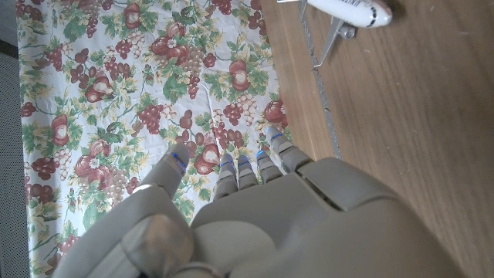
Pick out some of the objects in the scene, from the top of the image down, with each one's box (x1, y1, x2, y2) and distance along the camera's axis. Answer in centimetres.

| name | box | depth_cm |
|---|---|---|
| floral fruit-print tablecloth | [16, 0, 289, 277] | 56.0 |
| white toy airplane | [299, 0, 392, 68] | 13.7 |

